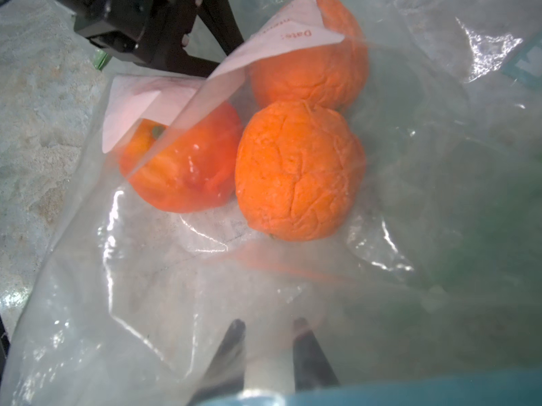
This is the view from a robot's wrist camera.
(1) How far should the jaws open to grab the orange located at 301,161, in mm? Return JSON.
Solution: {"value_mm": 61}
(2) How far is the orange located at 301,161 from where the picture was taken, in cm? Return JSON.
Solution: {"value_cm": 10.1}
